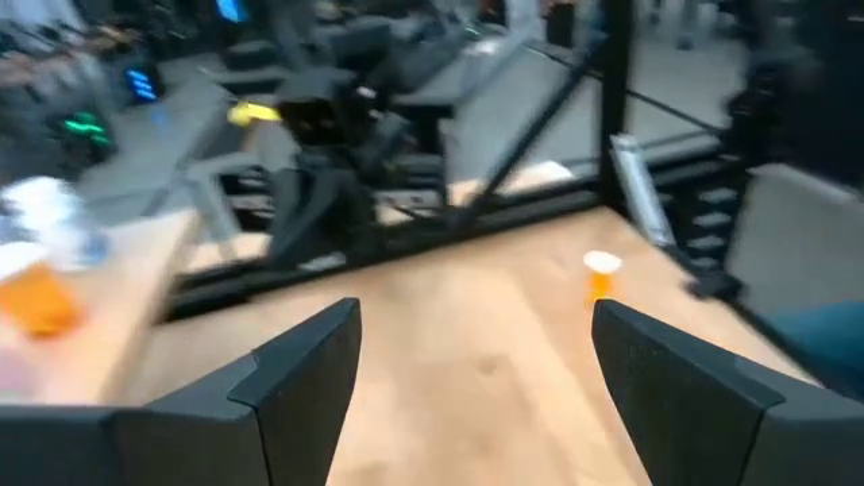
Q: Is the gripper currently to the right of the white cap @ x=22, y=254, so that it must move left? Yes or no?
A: Yes.
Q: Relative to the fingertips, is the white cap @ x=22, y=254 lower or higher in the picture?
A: Higher.
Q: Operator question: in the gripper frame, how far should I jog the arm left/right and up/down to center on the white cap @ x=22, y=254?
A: 0.317 meters to the left and 0.059 meters down.
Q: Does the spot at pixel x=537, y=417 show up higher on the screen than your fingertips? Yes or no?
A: No.
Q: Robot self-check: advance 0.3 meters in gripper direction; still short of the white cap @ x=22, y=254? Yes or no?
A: No.
